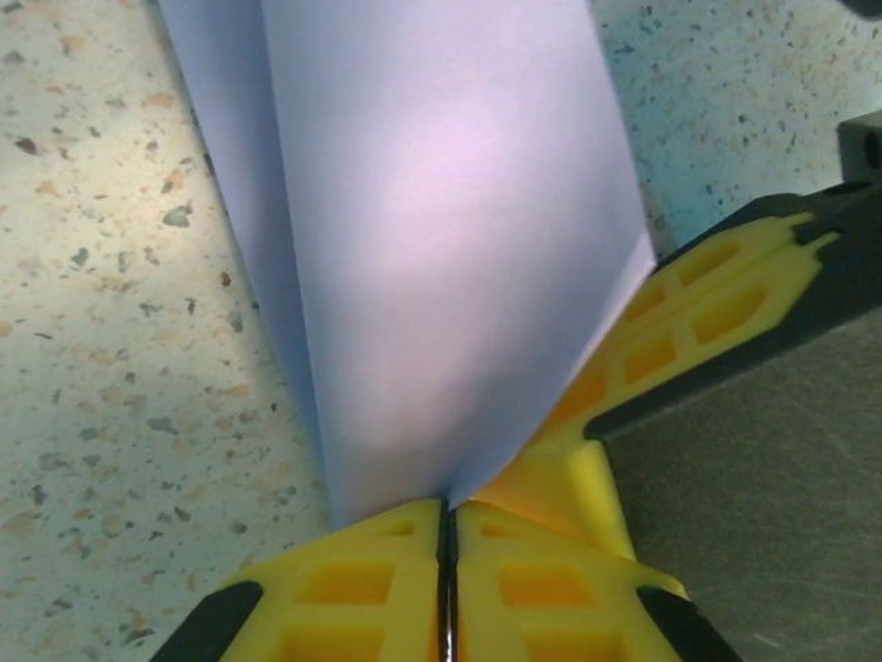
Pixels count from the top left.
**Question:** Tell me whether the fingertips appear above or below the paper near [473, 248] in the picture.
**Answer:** below

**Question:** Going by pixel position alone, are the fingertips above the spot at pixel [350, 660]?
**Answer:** yes

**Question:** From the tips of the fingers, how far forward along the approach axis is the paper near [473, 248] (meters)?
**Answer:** 0.012 meters

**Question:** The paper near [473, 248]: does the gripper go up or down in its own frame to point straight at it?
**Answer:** up

